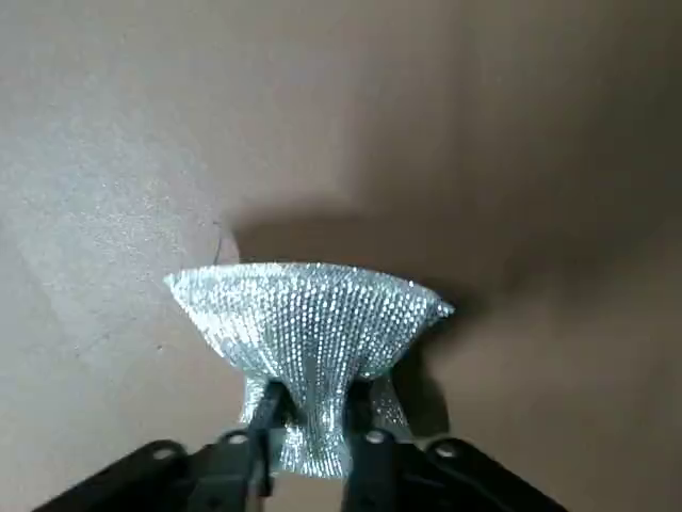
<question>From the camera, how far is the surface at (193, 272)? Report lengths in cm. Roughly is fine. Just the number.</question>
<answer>13</answer>
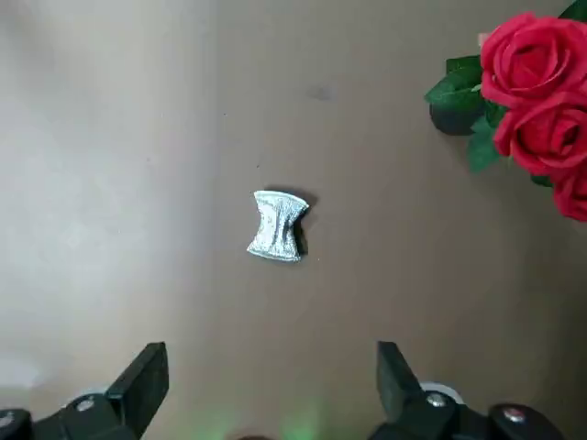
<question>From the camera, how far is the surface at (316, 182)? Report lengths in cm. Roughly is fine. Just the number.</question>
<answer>61</answer>
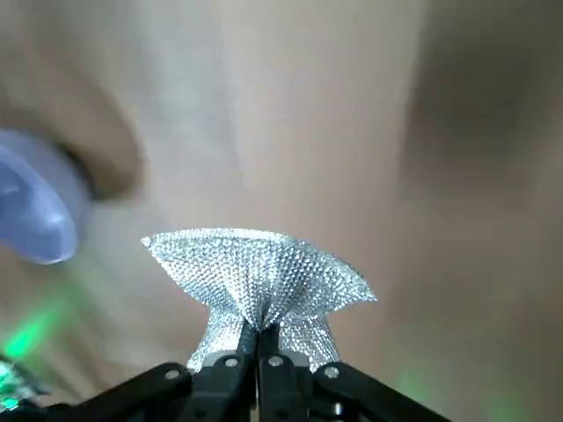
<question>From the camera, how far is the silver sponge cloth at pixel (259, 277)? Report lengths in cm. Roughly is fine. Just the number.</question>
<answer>13</answer>
